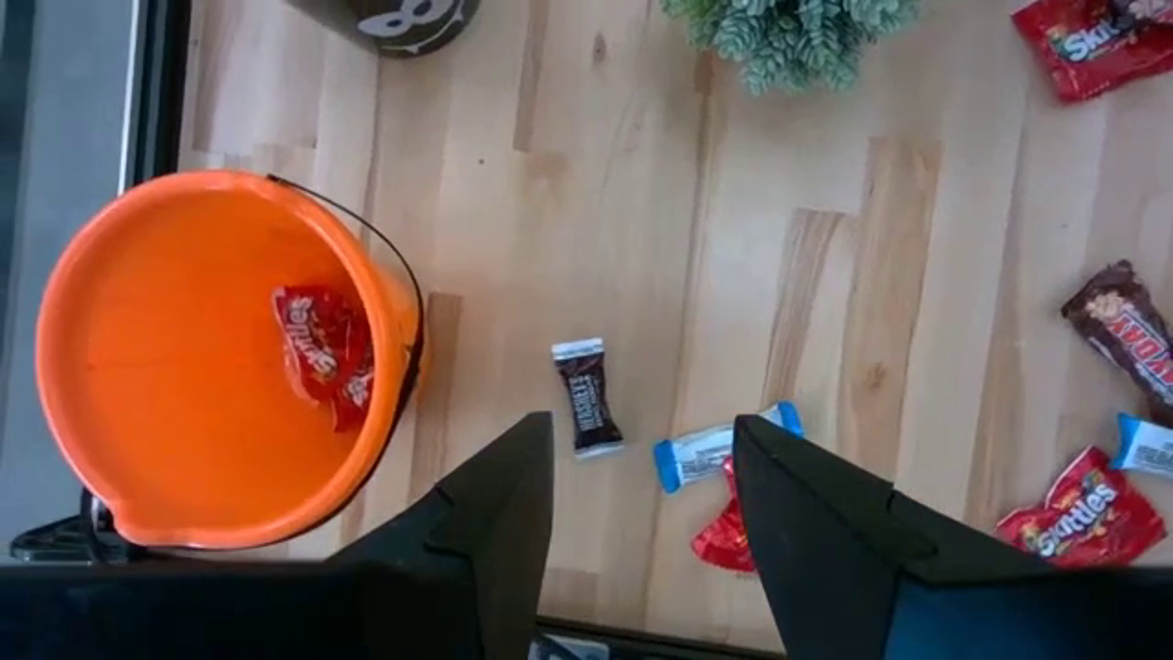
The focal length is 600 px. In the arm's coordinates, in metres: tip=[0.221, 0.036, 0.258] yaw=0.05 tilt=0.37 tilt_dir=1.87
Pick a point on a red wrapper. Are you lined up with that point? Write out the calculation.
Red wrapper: pixel (1093, 528)
Going straight down, the gripper lands at: (650, 369)
Error right in the image ≈ 0.258 m
Error up in the image ≈ -0.095 m
Image right, in the arm's axes = (cos(yaw), sin(yaw)) = (cos(0.05), sin(0.05)) = (0.999, 0.050)
Image up, in the arm's axes = (-sin(yaw), cos(yaw)) = (-0.050, 0.999)
Move = error right × image right + error up × image up = 0.258 × (0.999, 0.050) + (-0.095) × (-0.050, 0.999) = (0.262, -0.082) m
Goal = tip + move = (0.221, 0.036) + (0.262, -0.082) = (0.483, -0.046) m
Distance to move = √(0.262² + (-0.082)²) = 0.275 m
Lined up (within 0.02 m)? 0.275 ≥ 0.02, so no
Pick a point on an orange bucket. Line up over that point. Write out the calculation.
Orange bucket: pixel (213, 459)
Going straight down, the gripper lands at: (650, 369)
Error right in the image ≈ -0.226 m
Error up in the image ≈ -0.042 m
Image right, in the arm's axes = (cos(yaw), sin(yaw)) = (cos(0.05), sin(0.05)) = (0.999, 0.050)
Image up, in the arm's axes = (-sin(yaw), cos(yaw)) = (-0.050, 0.999)
Move = error right × image right + error up × image up = -0.226 × (0.999, 0.050) + (-0.042) × (-0.050, 0.999) = (-0.224, -0.053) m
Goal = tip + move = (0.221, 0.036) + (-0.224, -0.053) = (-0.003, -0.017) m
Distance to move = √((-0.224)² + (-0.053)²) = 0.230 m
Lined up already (within 0.02 m)? 0.230 ≥ 0.02, so no
